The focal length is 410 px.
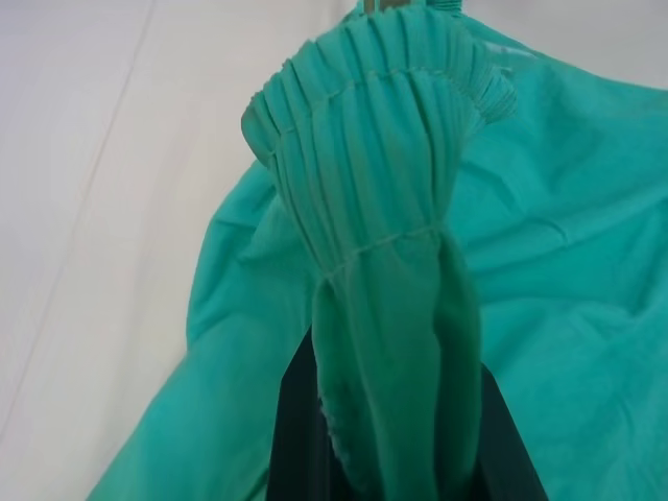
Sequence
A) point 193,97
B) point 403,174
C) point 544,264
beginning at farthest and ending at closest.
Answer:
point 193,97
point 544,264
point 403,174

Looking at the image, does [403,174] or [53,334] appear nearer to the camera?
[403,174]

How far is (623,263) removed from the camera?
18.6 cm

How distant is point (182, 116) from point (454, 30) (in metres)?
0.234

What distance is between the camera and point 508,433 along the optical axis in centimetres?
6.3

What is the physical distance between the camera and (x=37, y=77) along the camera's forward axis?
11.91 inches

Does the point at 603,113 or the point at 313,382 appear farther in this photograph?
the point at 603,113

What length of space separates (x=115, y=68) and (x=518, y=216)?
29.2 centimetres

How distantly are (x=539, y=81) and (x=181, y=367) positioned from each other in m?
0.237

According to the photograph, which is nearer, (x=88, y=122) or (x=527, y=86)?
(x=527, y=86)

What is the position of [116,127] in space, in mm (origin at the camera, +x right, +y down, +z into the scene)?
(-144, -84, 271)

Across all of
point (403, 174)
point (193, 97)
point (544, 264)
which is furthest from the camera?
point (193, 97)

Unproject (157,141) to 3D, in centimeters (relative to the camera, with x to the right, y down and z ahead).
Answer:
(-11.2, -7.2, 26.2)

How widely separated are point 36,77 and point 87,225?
0.496 feet

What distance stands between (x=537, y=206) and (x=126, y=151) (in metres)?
0.243

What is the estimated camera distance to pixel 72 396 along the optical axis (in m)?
0.202

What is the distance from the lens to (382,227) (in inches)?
2.44

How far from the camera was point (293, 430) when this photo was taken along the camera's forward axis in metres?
0.059

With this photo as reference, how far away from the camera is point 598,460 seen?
15.7 centimetres

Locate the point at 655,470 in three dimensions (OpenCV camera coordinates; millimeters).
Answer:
(123, 83, 154)

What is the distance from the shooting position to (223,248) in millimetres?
210

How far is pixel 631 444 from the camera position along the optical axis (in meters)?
0.158

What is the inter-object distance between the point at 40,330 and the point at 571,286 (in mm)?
269
